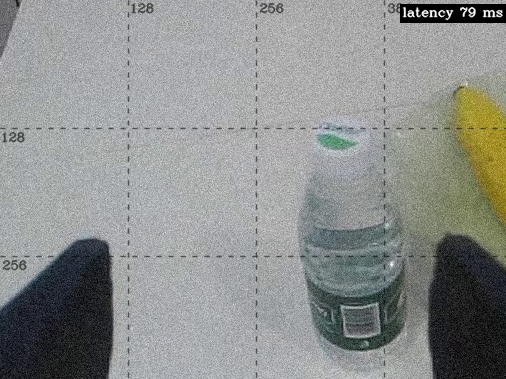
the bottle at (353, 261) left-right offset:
right 4.8 centimetres
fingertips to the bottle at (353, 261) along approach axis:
23.0 centimetres
